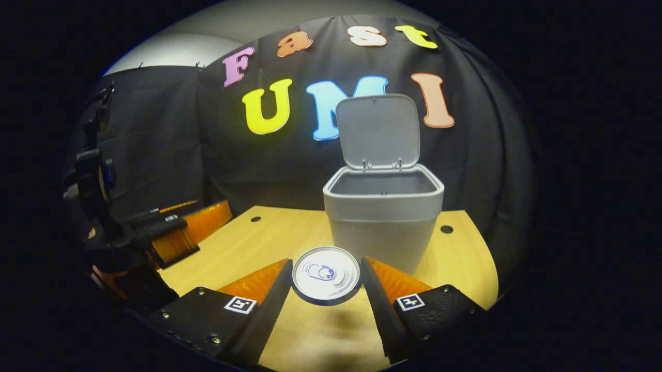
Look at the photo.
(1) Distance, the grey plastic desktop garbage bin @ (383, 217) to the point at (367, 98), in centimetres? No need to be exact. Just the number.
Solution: 28
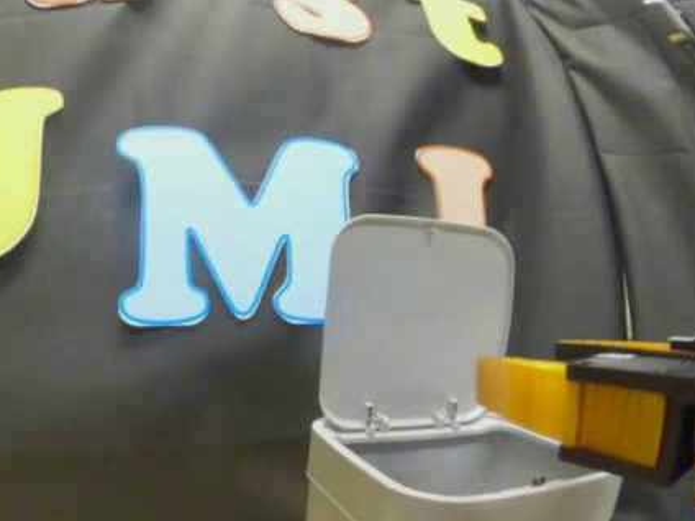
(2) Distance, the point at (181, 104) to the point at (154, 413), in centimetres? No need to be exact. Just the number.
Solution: 61
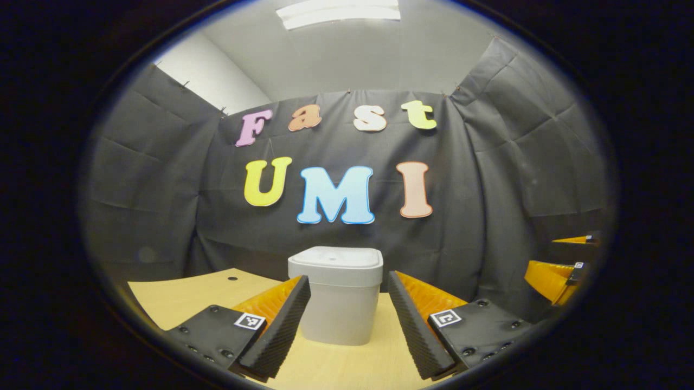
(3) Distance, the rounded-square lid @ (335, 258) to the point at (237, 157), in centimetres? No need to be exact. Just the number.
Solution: 126
